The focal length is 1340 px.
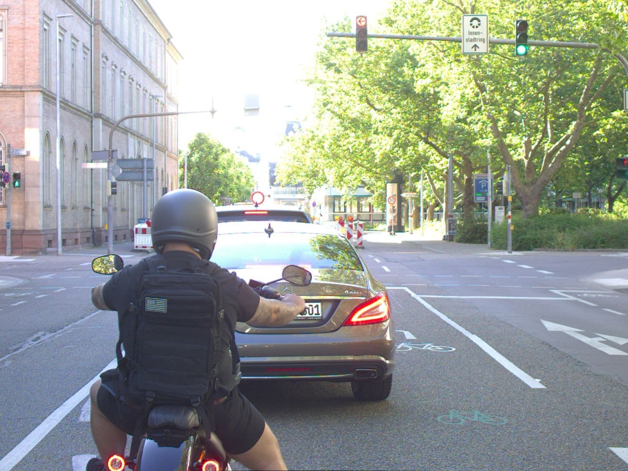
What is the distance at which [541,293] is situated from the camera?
86.3 feet

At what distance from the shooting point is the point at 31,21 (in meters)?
48.2

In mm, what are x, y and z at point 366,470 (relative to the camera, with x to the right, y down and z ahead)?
(311, 1387, 8006)

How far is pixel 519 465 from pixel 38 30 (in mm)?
42319

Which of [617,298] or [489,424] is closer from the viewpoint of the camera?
[489,424]

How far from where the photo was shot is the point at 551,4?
50.1 m

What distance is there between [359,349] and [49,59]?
40.4 m

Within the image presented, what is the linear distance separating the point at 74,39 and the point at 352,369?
4596cm

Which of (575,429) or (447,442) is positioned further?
(575,429)

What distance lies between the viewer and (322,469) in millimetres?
7986

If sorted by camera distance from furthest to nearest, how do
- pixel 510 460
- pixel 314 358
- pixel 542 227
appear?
pixel 542 227, pixel 314 358, pixel 510 460

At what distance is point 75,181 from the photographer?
5381cm

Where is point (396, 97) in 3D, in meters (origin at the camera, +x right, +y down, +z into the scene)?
(4.33, -7.17, 70.57)

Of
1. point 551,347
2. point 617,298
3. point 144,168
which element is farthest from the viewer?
point 144,168

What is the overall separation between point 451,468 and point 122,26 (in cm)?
5833

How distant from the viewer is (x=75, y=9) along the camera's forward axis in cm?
5303

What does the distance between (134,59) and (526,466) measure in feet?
204

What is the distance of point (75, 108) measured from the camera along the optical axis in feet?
175

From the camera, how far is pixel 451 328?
17.8m

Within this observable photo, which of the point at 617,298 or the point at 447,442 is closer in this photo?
the point at 447,442

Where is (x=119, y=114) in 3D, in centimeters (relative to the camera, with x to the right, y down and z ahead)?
(-920, -567, 6363)

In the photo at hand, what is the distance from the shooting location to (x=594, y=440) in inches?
362

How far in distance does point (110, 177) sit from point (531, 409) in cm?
5143
